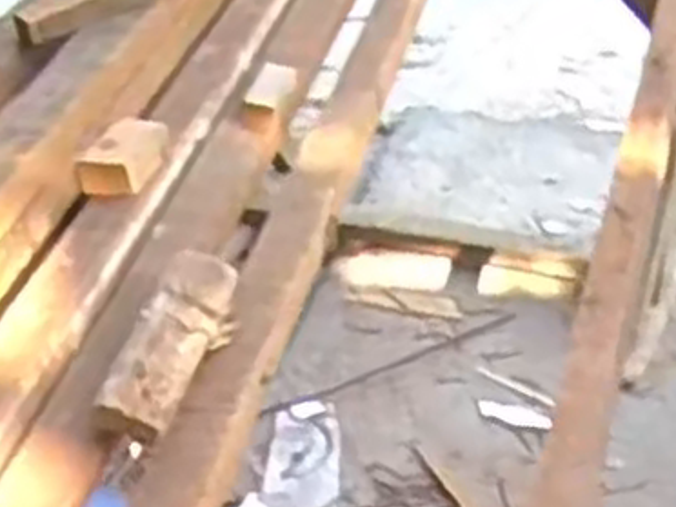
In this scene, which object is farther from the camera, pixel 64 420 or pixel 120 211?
pixel 120 211

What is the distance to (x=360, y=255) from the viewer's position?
2.51 meters

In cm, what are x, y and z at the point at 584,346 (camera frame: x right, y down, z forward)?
(20.2, 7.6, 105.5)

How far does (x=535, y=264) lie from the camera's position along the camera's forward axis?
2483mm

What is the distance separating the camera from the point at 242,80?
143.5cm

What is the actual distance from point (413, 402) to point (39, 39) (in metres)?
1.07

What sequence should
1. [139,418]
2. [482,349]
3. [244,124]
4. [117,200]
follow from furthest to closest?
[482,349] → [244,124] → [117,200] → [139,418]

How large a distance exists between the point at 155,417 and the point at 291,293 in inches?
8.41

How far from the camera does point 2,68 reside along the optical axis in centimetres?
133.6

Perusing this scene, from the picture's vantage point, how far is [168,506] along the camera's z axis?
97.9cm

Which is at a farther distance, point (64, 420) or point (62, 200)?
point (62, 200)

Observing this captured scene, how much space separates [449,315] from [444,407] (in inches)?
9.70

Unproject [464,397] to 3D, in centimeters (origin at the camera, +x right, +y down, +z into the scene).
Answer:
(21.7, 24.7, 221.6)

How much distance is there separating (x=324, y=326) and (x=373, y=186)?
0.48 metres

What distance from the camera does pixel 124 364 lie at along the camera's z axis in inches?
41.19

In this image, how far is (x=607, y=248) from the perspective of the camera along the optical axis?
1.16 metres

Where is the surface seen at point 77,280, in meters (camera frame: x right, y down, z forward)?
(-0.234, 0.025, 1.173)

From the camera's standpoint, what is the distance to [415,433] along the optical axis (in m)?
2.15

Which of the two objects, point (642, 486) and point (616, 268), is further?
point (642, 486)

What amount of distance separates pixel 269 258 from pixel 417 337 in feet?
3.79

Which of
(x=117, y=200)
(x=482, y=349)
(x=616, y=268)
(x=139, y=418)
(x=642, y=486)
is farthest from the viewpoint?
(x=482, y=349)

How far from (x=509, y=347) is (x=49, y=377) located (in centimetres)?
136.0

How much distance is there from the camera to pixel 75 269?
3.879 ft
